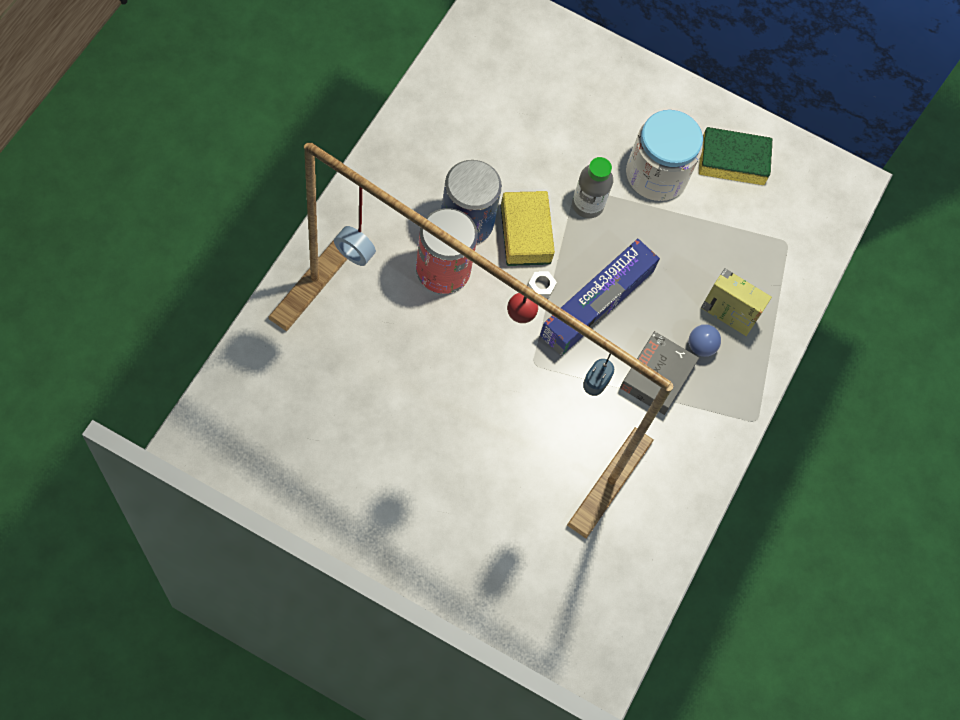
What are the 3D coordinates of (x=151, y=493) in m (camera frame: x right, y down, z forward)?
(-0.383, 0.156, 1.635)

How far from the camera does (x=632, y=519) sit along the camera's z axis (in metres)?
1.777

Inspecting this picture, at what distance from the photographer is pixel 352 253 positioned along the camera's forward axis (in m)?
1.672

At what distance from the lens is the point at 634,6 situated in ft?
7.618

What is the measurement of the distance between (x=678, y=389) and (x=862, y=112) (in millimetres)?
714

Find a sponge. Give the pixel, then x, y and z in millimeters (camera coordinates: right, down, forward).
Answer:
(527, 228), at (64, -176, 1880)

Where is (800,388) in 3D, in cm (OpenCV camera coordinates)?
(60.2, 5.4, 263.6)

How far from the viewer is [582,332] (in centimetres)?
148.5

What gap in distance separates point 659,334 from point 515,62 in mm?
469

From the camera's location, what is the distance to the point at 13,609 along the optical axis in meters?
2.351

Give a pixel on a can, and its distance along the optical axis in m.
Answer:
(442, 260), 1.776 m

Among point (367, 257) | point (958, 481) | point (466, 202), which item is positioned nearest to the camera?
point (367, 257)

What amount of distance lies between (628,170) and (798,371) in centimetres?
85.4

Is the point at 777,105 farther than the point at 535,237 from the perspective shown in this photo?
Yes

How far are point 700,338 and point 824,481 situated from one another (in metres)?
0.847

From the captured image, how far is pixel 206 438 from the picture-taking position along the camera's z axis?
176.7 centimetres

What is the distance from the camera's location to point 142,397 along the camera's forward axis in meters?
2.512

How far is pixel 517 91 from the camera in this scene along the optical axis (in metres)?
2.002

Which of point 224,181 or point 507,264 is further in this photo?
point 224,181
